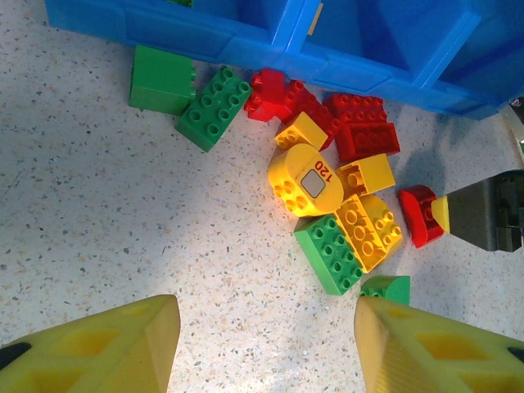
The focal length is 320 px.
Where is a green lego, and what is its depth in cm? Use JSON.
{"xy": [162, 78], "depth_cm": 21.7}
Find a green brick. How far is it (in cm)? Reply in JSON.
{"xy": [326, 249], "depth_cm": 26.2}
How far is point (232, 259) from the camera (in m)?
0.25
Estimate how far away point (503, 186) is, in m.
0.25
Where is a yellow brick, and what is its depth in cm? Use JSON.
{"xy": [303, 179], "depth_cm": 25.2}
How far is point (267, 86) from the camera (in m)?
0.26
